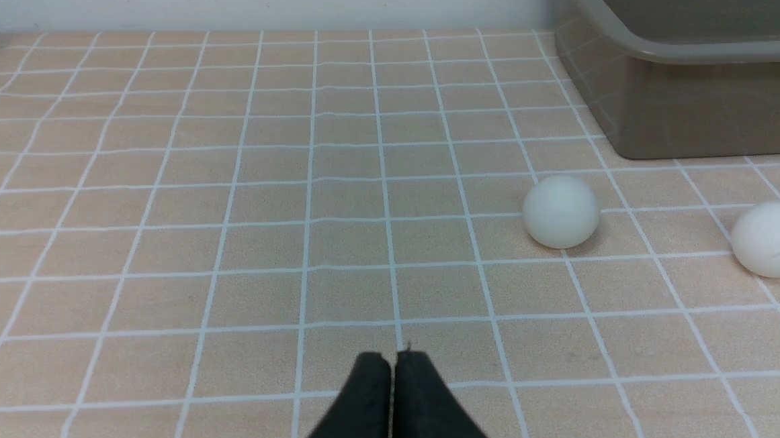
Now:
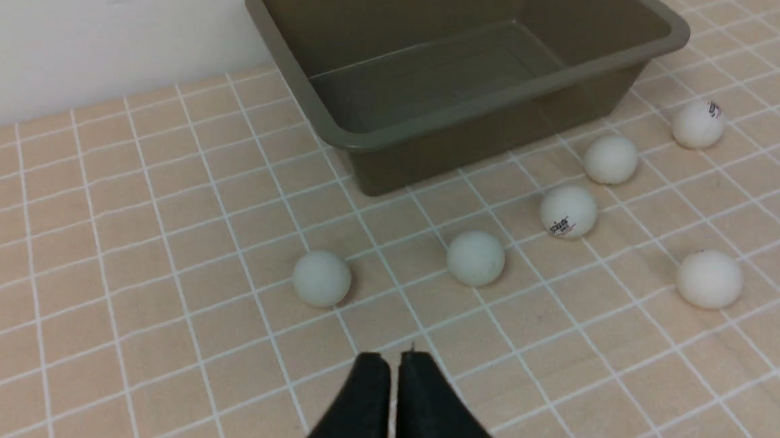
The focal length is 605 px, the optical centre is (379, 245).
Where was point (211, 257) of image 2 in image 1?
[426, 174]
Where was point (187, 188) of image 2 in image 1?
[415, 110]
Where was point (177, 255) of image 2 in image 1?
[390, 164]
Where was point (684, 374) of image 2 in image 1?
out of view
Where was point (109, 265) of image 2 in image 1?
[318, 156]
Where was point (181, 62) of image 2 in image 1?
[434, 10]
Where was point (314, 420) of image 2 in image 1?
[518, 365]
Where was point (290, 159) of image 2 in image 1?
[533, 108]
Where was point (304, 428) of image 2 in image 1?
[504, 371]
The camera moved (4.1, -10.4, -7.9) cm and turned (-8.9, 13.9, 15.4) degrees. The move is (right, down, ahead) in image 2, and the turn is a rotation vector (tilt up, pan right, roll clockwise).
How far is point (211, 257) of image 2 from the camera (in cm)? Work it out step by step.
In image 1: (426, 174)
Lens distortion: small
Corrected for the turn = (426, 174) rotated by (8.9, -13.9, -15.4) degrees = (244, 85)
Parallax in y = 85 − 257 = -172 px
Pixels from centre = 85 − 245 = -160 px
Depth = (focal length × move down − pixels from centre × move ahead) ÷ parallax = (605 × (-10.4) − (-160) × (-7.9)) ÷ (-172) = (-6292 − 1264) ÷ (-172) = -7556 ÷ (-172) = 43.9 cm
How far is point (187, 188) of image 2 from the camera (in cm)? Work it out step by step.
In image 1: (415, 110)
Lens distortion: small
Corrected for the turn = (415, 110) rotated by (8.9, -13.9, -15.4) degrees = (213, 19)
Parallax in y = 19 − 188 = -169 px
Pixels from centre = 19 − 245 = -226 px
Depth = (focal length × move down − pixels from centre × move ahead) ÷ parallax = (605 × (-10.4) − (-226) × (-7.9)) ÷ (-169) = (-6292 − 1785.4) ÷ (-169) = -8077.4 ÷ (-169) = 47.8 cm
